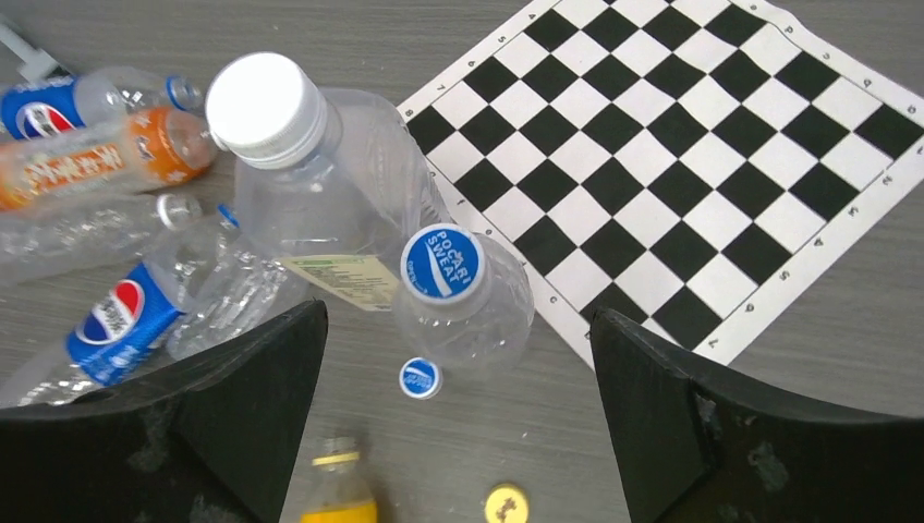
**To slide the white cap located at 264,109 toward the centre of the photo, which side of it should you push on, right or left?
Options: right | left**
left

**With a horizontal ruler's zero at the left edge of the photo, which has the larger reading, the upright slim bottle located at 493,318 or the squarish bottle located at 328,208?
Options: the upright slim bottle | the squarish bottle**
the upright slim bottle

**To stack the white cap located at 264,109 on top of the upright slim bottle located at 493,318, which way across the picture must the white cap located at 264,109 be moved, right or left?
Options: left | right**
right

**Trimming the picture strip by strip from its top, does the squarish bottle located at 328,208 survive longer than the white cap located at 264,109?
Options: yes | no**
yes

